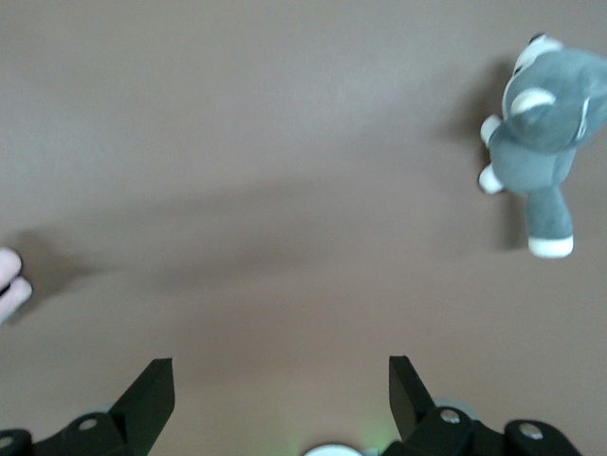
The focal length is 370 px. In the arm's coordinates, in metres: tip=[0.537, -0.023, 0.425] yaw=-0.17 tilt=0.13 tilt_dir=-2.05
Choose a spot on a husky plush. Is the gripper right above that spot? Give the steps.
Husky plush: at (555, 94)
Spot straight below the gripper: (306, 203)
Offset right in the picture ≈ 0.276 m
Offset up in the picture ≈ 0.143 m
Picture right, in the arm's axes = (cos(yaw), sin(yaw)) = (cos(-0.17), sin(-0.17)) = (0.986, -0.169)
Picture up, in the arm's axes = (-sin(yaw), cos(yaw)) = (0.169, 0.986)
Move = offset right × picture right + offset up × picture up = 0.276 × (0.986, -0.169) + 0.143 × (0.169, 0.986) = (0.296, 0.094) m
New position = tip + move = (0.537, -0.023) + (0.296, 0.094) = (0.833, 0.071) m
Distance to move = √(0.296² + 0.094²) = 0.311 m
Lined up (within 0.02 m)? 0.311 ≥ 0.02, so no
